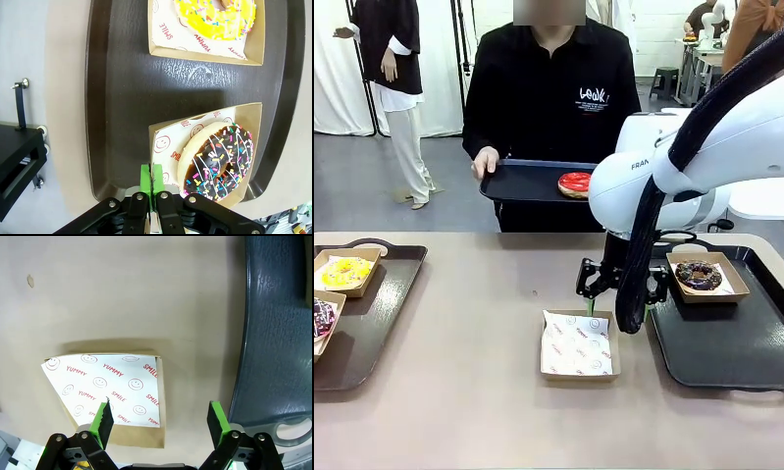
Q: Estimate the camera's range to the surface at x=284, y=79.
A: 0.220 m
Q: Nearer to camera: the surface at x=49, y=213, or the yellow donut at x=216, y=16?
A: The yellow donut at x=216, y=16
Q: Which would the camera see as farther away: the surface at x=248, y=107 or the surface at x=300, y=139?
A: The surface at x=300, y=139
Q: Is the surface at x=300, y=79 less than 0.094 m out from the lens? (yes/no)
A: No
Q: Find the distance between the surface at x=281, y=6 and the camera.
A: 0.186 m
Q: What's the depth of the surface at x=167, y=75 in this frame?
A: 0.211 m
Q: dist the surface at x=167, y=75 to the yellow donut at x=216, y=16?
A: 0.090 m
